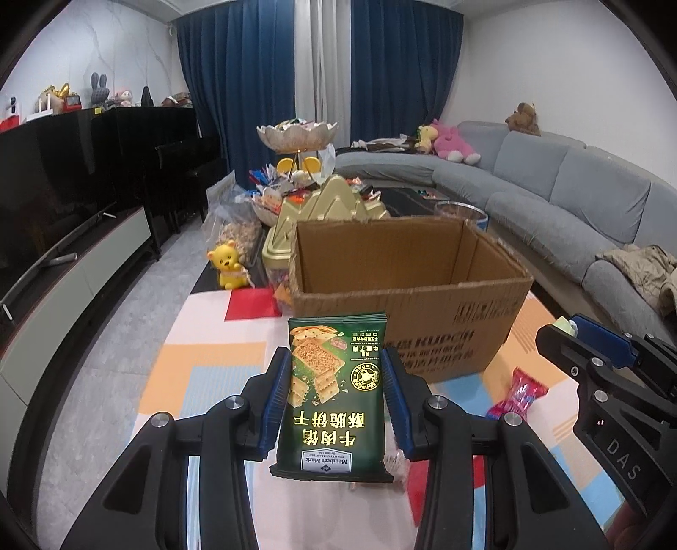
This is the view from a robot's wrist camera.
Depth reading at the gold-lidded jar at (x=330, y=199)? (Unit: mm) A rough figure will do. Answer in a sentence. -> The depth is 339 mm.
Depth to the point at (x=355, y=260), please. (Unit: mm) A rough figure will do. Tell me briefly. -> 335 mm.
Check whether the distance from the camera to the point at (x=371, y=105) exceeds 900 mm. -> Yep
what is distance of the point at (x=184, y=462) to the camera
(Unit: mm) A rough figure will do. Tell me briefly. -> Approximately 60 mm.
Q: distance between the dark green cracker packet at (x=334, y=398) and the gold-lidded jar at (x=330, y=199)? (Unit: mm) A rough figure will do. Tell me briefly. -> Straight line: 286 mm.
Say which is more distant from the camera: the point at (x=223, y=134) or the dark green cracker packet at (x=334, y=398). Tell me briefly. -> the point at (x=223, y=134)
Is the yellow bear toy at (x=229, y=265) nearer the camera than the red snack bag at (x=521, y=391), or is it the reverse? Answer in a sentence. -> Pretty sure it's the red snack bag.
Judging from the image, how far is the point at (x=300, y=100) from the red snack bag at (x=521, y=391)? (Unit: mm) A rough figure will do. Answer in a sentence. -> It comes to 2680 mm.
